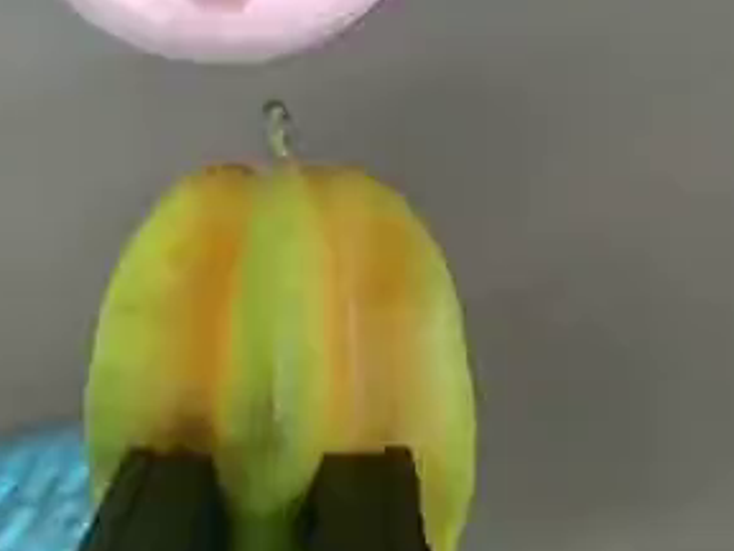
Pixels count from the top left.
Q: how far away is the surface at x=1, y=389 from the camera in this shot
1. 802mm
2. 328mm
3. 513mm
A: 3
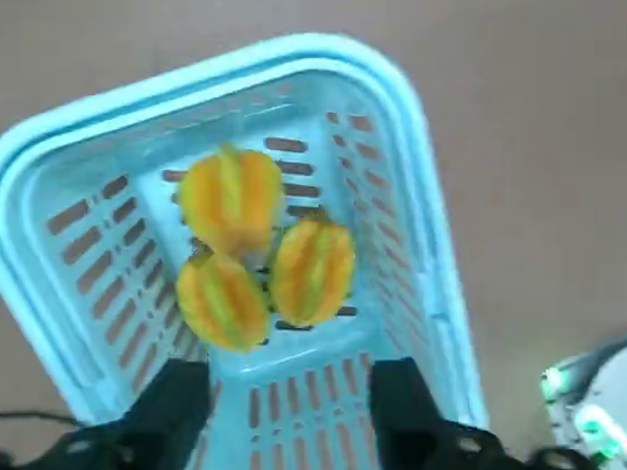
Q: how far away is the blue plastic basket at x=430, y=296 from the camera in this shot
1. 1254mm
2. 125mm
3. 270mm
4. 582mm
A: 3
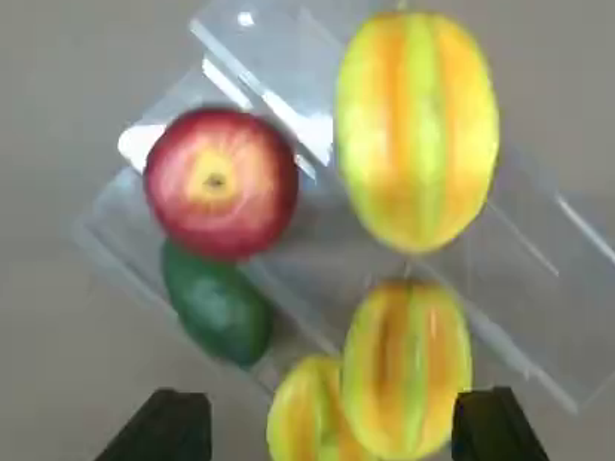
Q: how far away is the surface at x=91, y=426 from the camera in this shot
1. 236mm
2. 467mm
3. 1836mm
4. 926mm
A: 2
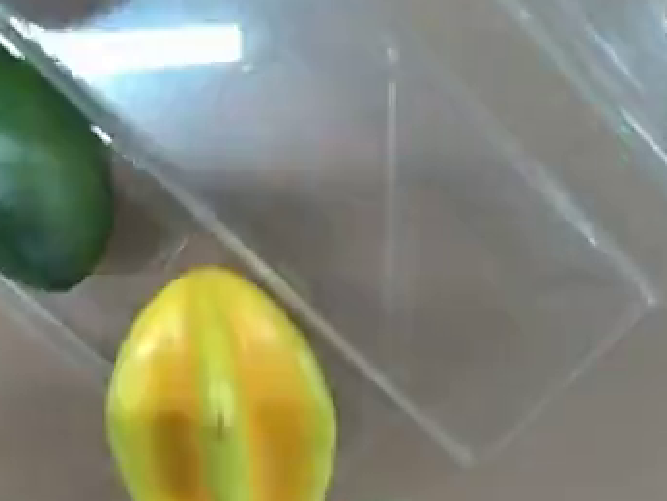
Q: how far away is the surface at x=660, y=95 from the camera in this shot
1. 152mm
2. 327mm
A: 2
